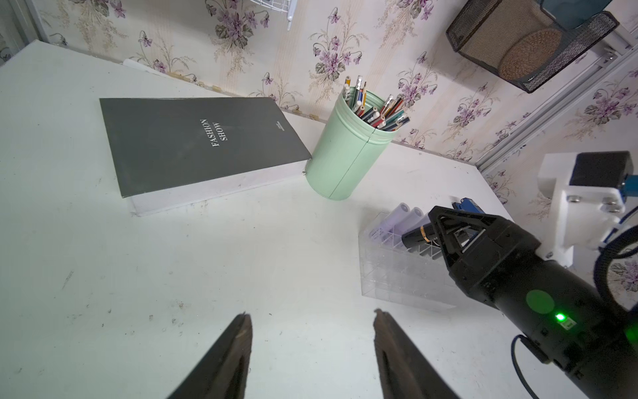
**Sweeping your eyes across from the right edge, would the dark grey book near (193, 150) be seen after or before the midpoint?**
After.

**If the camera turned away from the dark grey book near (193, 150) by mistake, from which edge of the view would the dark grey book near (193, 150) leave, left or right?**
Left.

